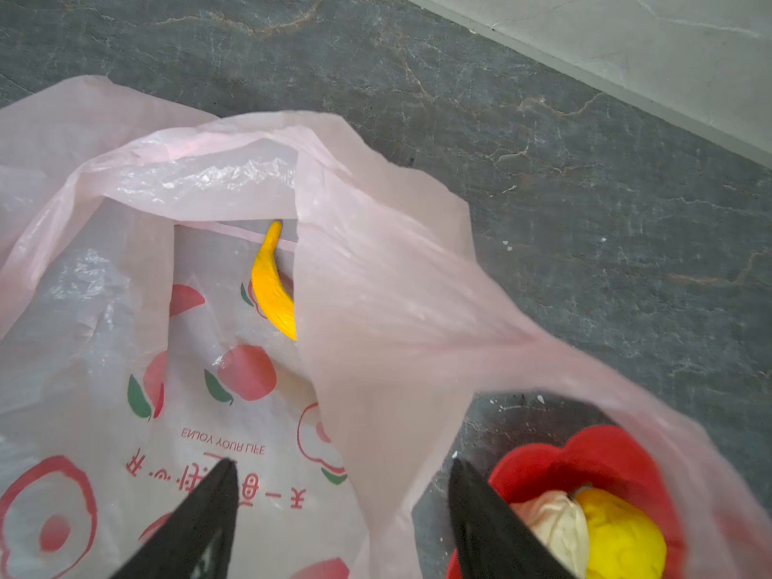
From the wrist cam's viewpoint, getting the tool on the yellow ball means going down.
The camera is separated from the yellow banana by thirty centimetres.
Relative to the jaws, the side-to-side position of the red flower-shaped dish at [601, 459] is twenty-four centimetres right.
